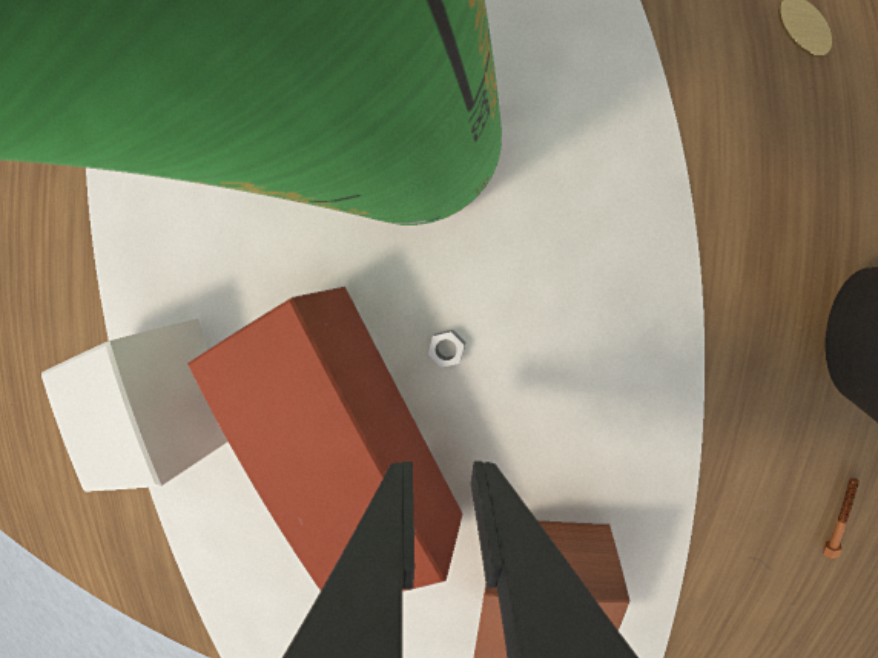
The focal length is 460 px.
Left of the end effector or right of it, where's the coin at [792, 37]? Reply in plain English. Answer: To reach the coin at [792, 37], the hand has to go right.
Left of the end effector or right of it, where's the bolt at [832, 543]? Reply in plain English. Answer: To reach the bolt at [832, 543], the hand has to go right.
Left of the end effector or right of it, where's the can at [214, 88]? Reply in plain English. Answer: To reach the can at [214, 88], the hand has to go left.
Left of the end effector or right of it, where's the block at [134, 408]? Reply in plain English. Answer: To reach the block at [134, 408], the hand has to go left.
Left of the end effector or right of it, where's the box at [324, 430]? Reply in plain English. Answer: To reach the box at [324, 430], the hand has to go left.
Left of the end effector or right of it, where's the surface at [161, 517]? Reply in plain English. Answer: To reach the surface at [161, 517], the hand has to go left.
